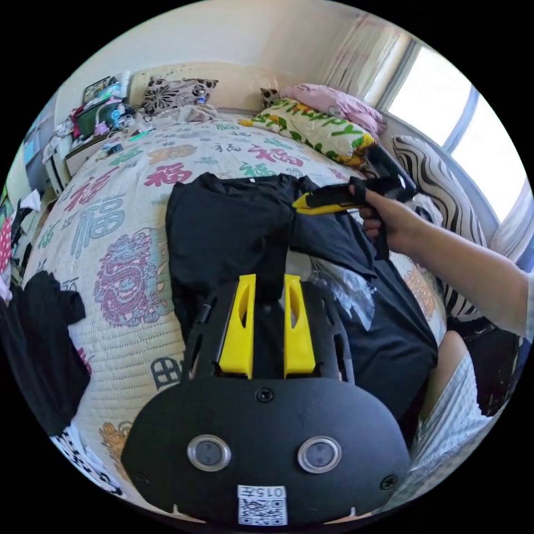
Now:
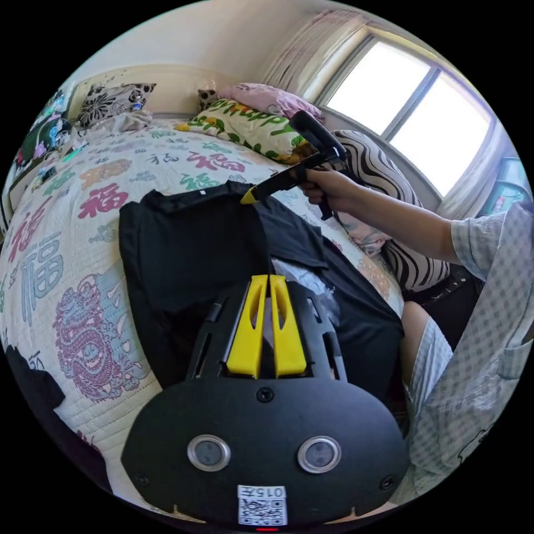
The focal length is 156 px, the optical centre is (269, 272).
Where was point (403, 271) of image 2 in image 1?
[452, 295]
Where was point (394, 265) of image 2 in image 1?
[445, 287]
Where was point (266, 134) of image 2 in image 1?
[327, 134]
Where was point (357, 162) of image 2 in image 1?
[417, 169]
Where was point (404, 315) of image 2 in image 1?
[442, 344]
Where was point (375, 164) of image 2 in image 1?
[434, 174]
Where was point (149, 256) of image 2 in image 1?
[201, 222]
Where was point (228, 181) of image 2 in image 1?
[281, 174]
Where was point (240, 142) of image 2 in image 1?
[301, 140]
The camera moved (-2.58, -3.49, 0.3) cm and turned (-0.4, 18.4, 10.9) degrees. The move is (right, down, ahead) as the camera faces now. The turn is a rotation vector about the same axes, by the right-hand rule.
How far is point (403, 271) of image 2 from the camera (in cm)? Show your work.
In image 1: (452, 295)
Lens distortion: too large to triangulate
Depth by eye ≈ 56.2 cm
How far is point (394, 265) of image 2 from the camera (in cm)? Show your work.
In image 1: (445, 287)
Lens distortion: too large to triangulate
Depth by eye ≈ 61.2 cm
